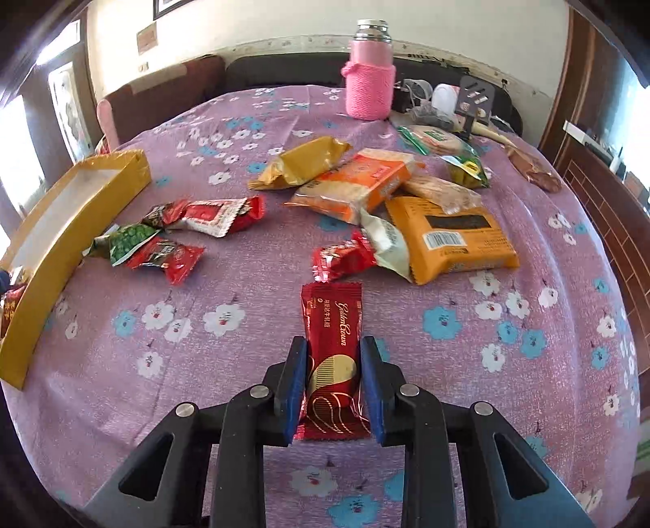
1. Is the spot at (309,357) or the spot at (272,223) the nearer one? Reply in plain English.
The spot at (309,357) sits closer.
2. So how far away from us is the spot at (408,178) in this picture in centimetres? Reply in plain English.
The camera is 20.8 centimetres from the spot at (408,178).
3. Find the distance between the spot at (526,296) and the camera. Use centimetres. Reply in plain English.
It's about 14.9 centimetres away.
4. Is the spot at (512,221) less than 30 centimetres away from where the picture was taken? (yes/no)
yes
